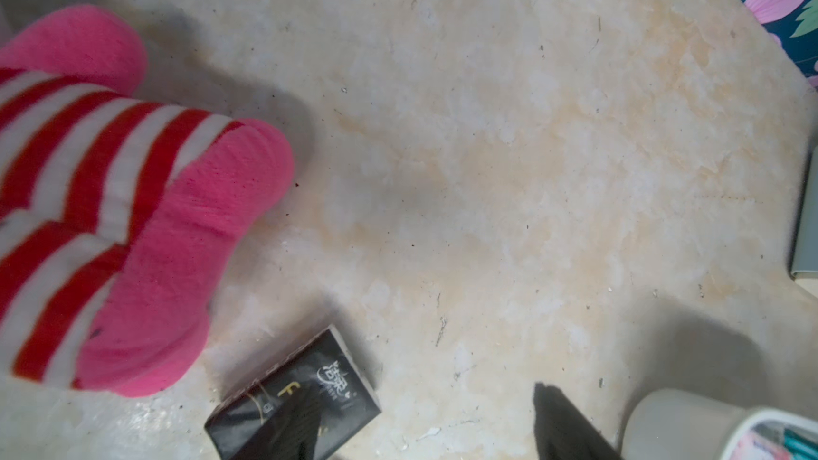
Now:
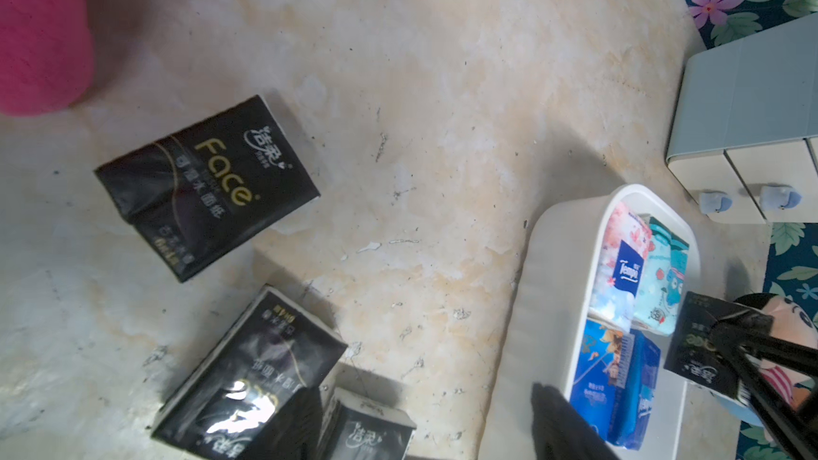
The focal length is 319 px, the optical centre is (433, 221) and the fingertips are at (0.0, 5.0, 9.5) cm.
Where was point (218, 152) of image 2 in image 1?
[295, 392]
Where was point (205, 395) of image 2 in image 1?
out of view
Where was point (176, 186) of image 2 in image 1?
[262, 428]
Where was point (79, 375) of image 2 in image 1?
out of view
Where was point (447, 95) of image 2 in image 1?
[508, 264]
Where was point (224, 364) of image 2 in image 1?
out of view
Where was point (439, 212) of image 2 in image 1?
[501, 386]
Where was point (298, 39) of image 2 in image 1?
[366, 249]
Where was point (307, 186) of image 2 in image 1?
[370, 407]
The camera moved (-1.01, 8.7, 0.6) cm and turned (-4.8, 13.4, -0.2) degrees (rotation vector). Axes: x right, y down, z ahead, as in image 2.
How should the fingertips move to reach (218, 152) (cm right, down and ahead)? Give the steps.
In image 1: (295, 392)
Lens distortion: small
Corrected for the turn = (295, 392) rotated by (4.8, -13.4, 0.2) degrees = (203, 379)
Shift in y = 379 − 152 = 227 px
Pixels from centre = 379 − 221 = 158 px
Depth = (focal length × move down − pixels from centre × move ahead) / shift = (319 × 8.7 − 158 × 0.6) / 227 = (2775.3 − 94.8) / 227 = 2680.5 / 227 = 11.8 cm
Right of the camera ≈ -7.9 cm
Down from the camera ≈ -2.4 cm
From the fingertips = (right, down, depth) − fingertips = (-7.9, -2.4, 11.8) − (0.0, 5.0, 9.5) = (-7.9, -7.4, 2.3) cm
Between the fingers? no
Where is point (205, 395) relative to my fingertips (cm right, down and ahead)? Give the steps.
In image 1: out of view, so can't triangulate
Depth by eye ≈ 12.4 cm
Right of the camera ≈ -8.9 cm
Down from the camera ≈ 6.4 cm
From the fingertips = (right, down, depth) − fingertips = (-8.9, 6.4, 12.4) − (0.0, 5.0, 9.5) = (-8.9, 1.4, 2.9) cm
Between the fingers? no
